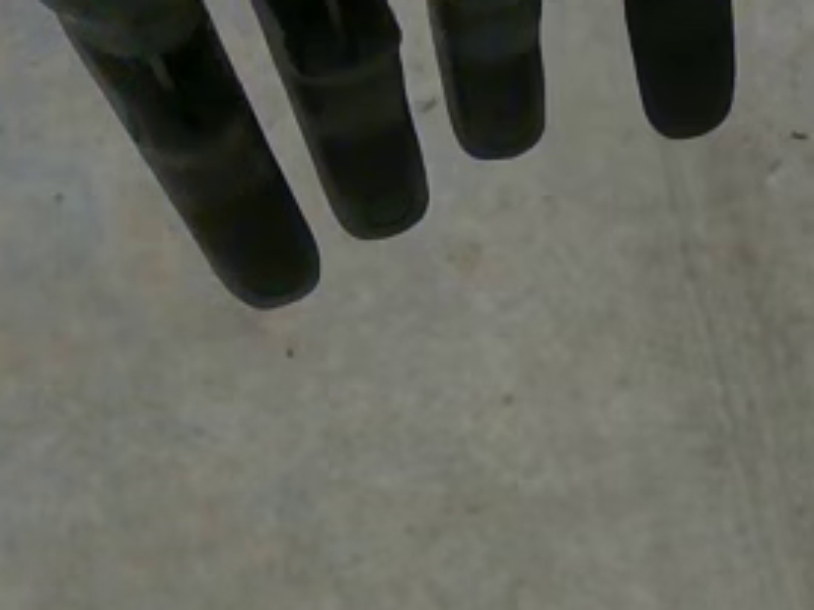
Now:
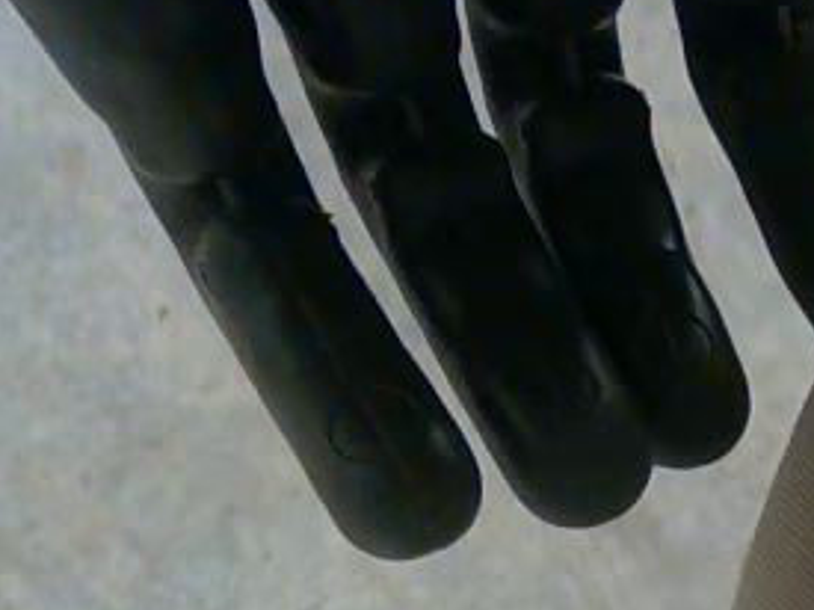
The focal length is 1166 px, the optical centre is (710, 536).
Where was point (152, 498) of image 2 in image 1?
[459, 558]
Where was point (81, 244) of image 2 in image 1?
[457, 330]
